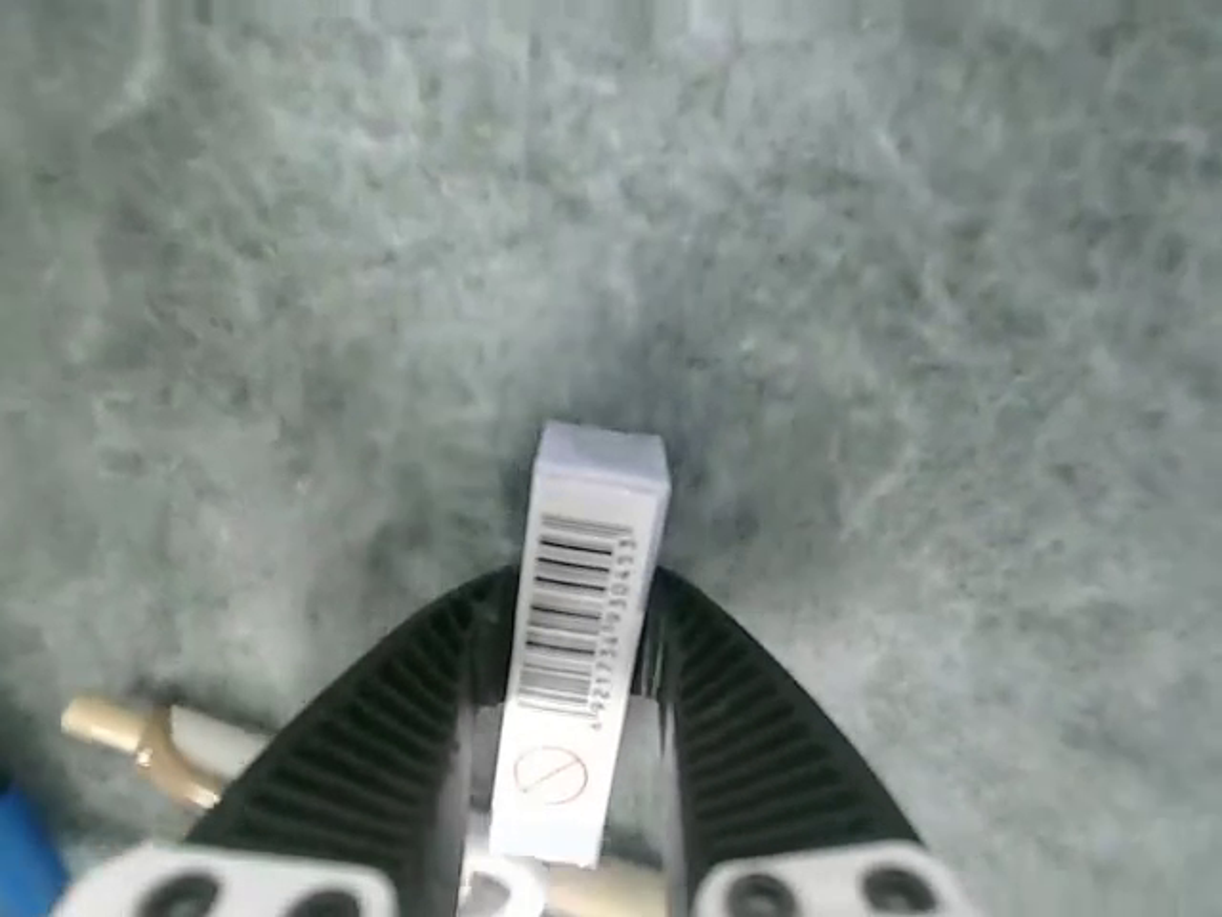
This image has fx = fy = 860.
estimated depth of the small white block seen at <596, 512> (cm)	10
